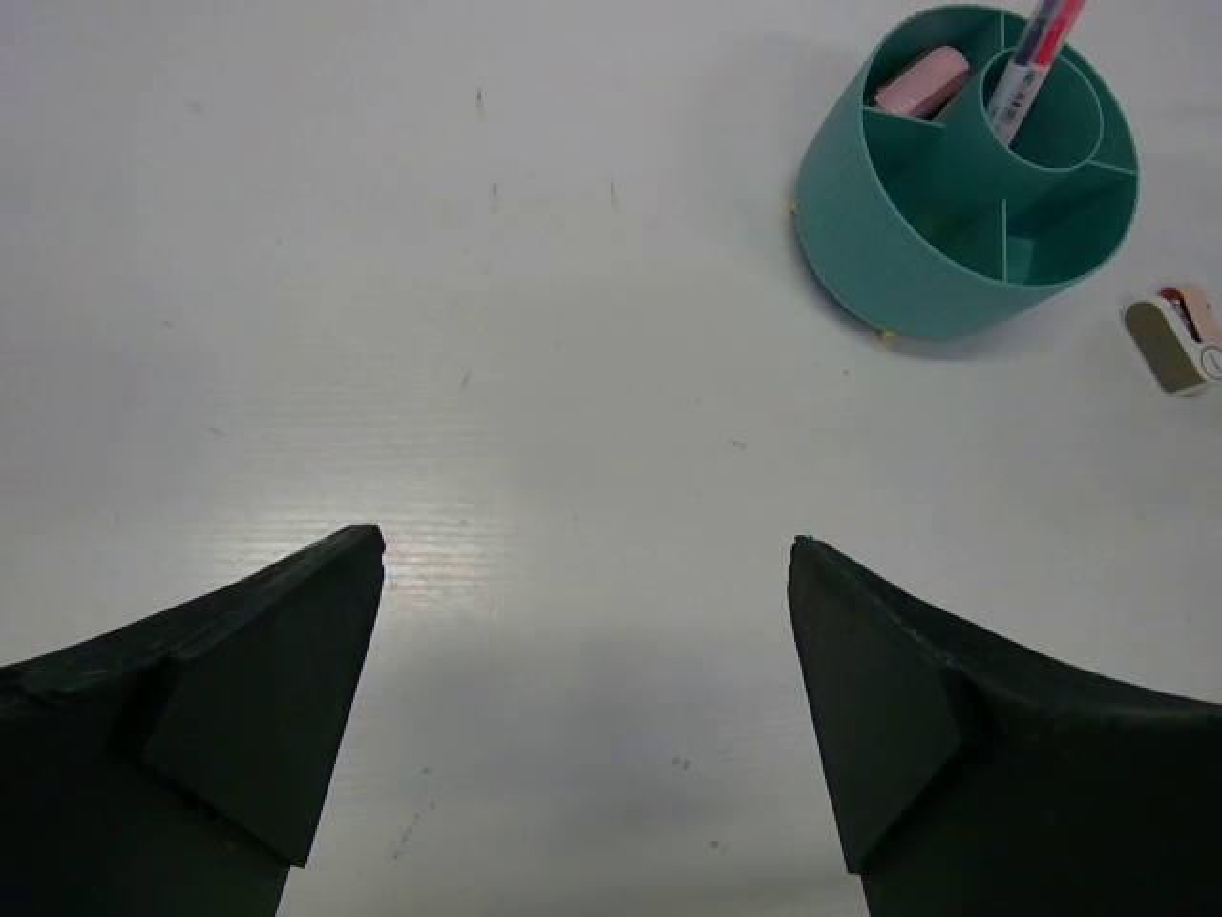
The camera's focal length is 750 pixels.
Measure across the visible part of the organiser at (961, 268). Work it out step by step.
Physical size ~ 14.6 cm
Edge pixels: (844, 95), (1090, 273)
Size in the image = sqrt((1090 - 844)**2 + (273 - 95)**2) = 304 px
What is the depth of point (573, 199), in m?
0.401
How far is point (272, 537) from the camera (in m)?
0.341
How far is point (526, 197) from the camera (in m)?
0.396
